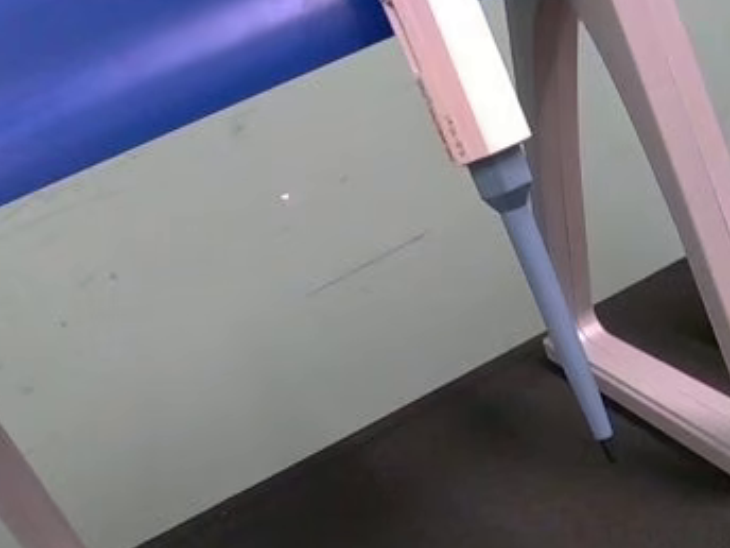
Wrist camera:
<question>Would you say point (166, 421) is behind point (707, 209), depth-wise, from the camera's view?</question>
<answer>yep</answer>
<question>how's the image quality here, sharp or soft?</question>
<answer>It's a bit soft and low-res, but the main shapes are still clear.</answer>
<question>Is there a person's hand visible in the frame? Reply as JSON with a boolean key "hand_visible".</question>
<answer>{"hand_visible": false}</answer>
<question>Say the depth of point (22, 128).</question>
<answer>257mm</answer>
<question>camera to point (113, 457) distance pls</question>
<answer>685mm</answer>
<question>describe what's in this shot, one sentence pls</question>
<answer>A pipette-like tool with a white and pinkish body and a blue-grey tapered shaft hangs tip-down beside a pinkish frame, with a pale scuffed panel, a dark surface and a glossy blue area behind.</answer>
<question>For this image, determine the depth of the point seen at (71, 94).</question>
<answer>259mm</answer>
